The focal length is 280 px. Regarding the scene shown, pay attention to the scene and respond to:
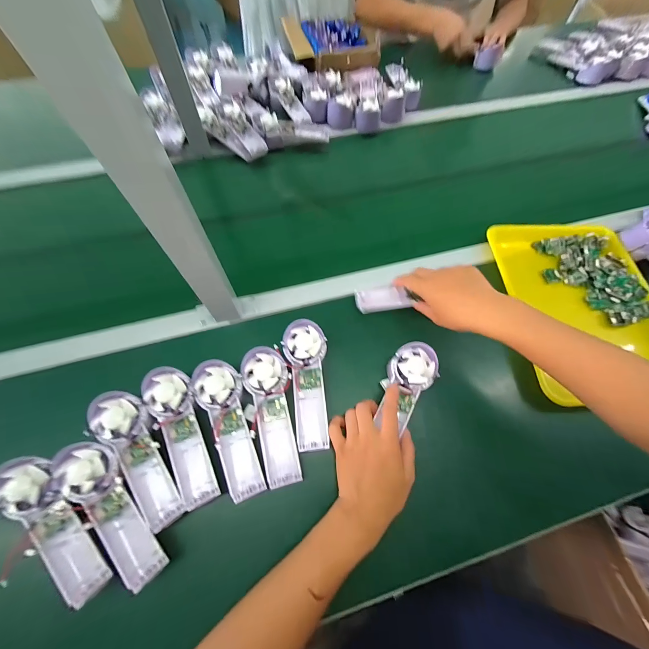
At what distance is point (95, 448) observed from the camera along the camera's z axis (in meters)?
0.352

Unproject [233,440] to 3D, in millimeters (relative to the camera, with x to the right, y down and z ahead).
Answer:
(-122, 156, 379)

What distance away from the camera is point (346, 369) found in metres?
0.549

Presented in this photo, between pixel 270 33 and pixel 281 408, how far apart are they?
1174mm

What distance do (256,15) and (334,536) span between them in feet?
4.468

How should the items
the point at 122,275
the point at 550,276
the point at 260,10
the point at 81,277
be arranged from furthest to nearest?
1. the point at 260,10
2. the point at 550,276
3. the point at 122,275
4. the point at 81,277

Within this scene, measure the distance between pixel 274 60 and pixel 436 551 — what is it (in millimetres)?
1144

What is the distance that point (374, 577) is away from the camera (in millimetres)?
448

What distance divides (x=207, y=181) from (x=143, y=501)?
689mm

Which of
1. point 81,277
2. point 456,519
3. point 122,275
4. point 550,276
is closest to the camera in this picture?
point 81,277

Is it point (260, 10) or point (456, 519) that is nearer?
point (456, 519)

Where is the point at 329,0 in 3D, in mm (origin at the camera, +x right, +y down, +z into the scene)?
(15, -949, 830)

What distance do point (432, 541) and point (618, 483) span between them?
268mm

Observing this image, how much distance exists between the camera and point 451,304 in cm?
38.4

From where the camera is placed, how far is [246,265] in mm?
942

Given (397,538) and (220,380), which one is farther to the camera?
(397,538)

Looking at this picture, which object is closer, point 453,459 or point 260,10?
point 453,459

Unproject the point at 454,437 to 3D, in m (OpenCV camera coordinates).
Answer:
(0.230, 0.198, 0.500)

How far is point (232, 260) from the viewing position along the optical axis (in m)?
0.898

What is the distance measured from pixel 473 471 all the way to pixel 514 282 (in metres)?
0.327

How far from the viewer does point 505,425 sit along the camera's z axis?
456 mm

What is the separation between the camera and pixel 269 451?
37.2 cm

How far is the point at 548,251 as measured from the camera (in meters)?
0.538
